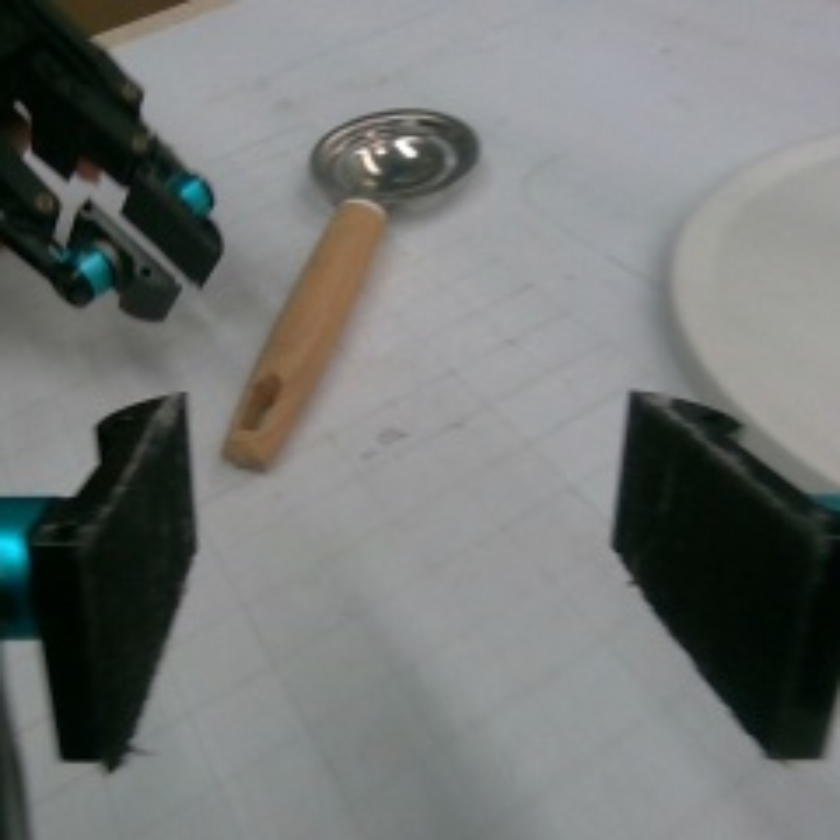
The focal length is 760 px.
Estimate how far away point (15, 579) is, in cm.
7.1
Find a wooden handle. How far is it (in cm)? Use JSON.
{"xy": [320, 302], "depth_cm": 26.1}
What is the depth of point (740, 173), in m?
0.282
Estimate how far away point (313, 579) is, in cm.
20.7
